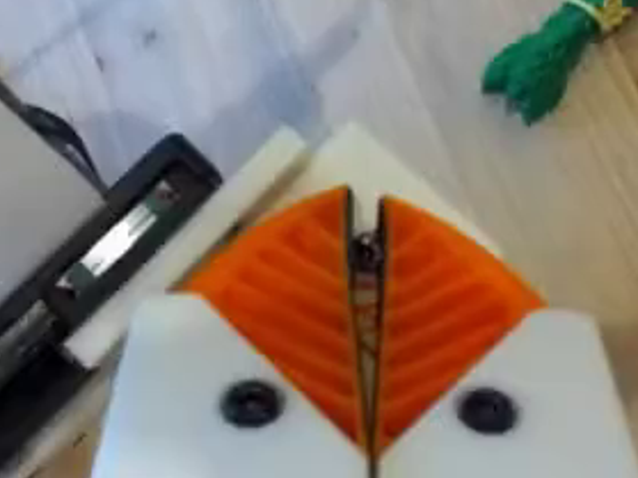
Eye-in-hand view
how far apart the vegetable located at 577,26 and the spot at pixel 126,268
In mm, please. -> about 245 mm
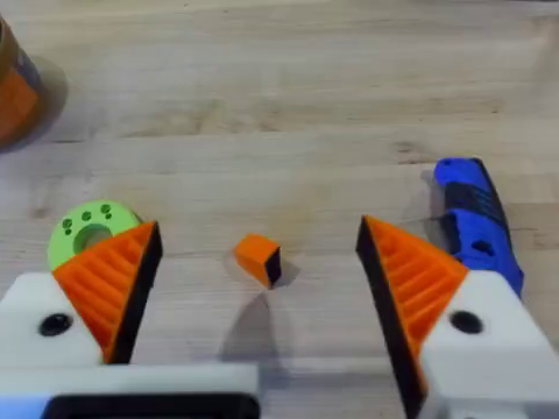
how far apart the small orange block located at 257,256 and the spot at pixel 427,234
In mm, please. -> about 176 mm
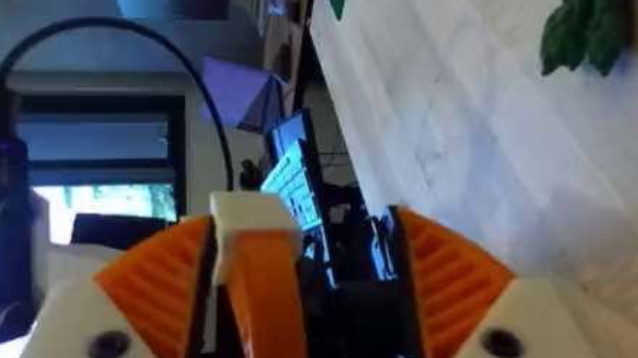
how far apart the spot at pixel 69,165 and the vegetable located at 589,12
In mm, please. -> about 3976 mm
